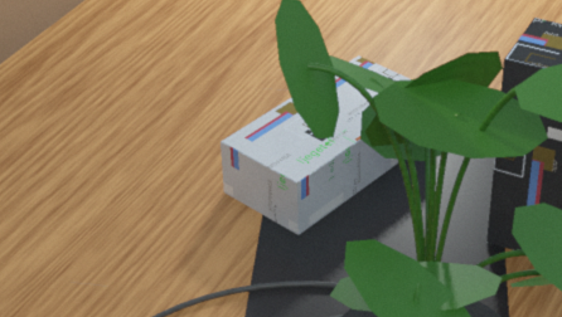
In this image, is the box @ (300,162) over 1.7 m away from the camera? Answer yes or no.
No
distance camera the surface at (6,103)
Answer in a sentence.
It's about 1.335 m away.
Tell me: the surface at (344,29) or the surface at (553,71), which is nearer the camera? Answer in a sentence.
That would be the surface at (553,71).
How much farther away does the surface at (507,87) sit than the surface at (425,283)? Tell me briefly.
Looks like 0.313 m.
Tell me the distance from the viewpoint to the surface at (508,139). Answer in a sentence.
The surface at (508,139) sits about 0.703 m away.
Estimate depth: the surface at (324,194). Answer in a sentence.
I'd say 1.151 m.
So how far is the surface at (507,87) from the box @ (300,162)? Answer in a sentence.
It's about 0.209 m.
